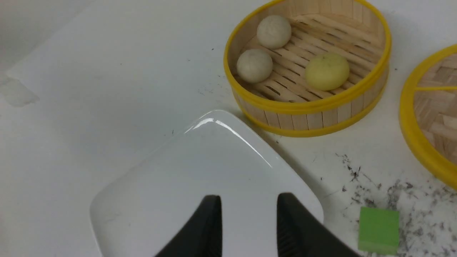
In the real world, how wide is the off-white steamed bun at [254, 63] (cm)? Round it.

Approximately 5 cm

What distance is the cube at [378, 221] from the camera at (cm)? Round it.

Approximately 31 cm

How far away from the viewer does the off-white steamed bun at [254, 63] sit (cm)? Round it.

Approximately 44 cm

